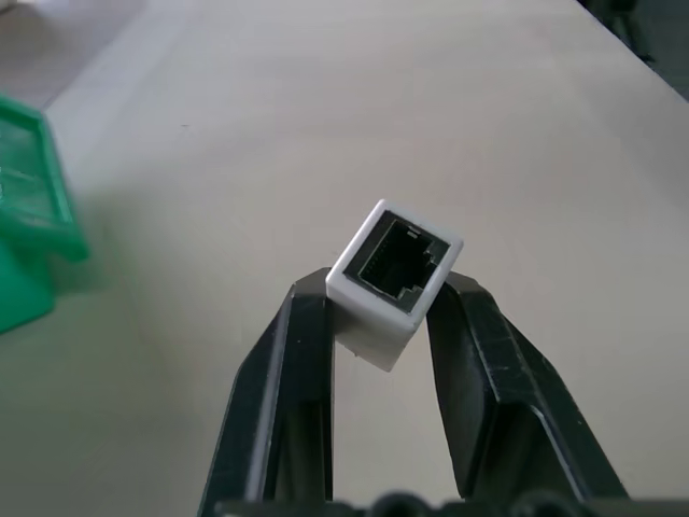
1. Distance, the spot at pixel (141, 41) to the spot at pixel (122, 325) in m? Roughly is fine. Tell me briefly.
I'd say 0.28 m.
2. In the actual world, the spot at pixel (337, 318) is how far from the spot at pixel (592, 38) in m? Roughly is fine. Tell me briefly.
About 0.29 m.
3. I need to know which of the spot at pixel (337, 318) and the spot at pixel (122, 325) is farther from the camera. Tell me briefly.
The spot at pixel (122, 325) is the farther one.
